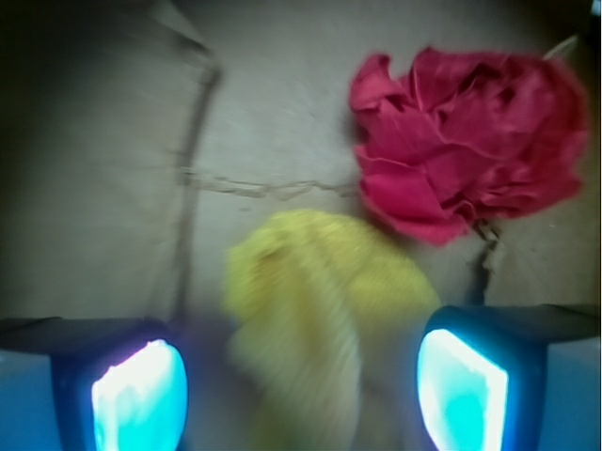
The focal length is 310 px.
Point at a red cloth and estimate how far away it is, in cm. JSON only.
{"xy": [469, 141], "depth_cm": 6.5}
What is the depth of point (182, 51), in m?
0.101
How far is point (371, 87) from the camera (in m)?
0.082
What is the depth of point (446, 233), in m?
0.077
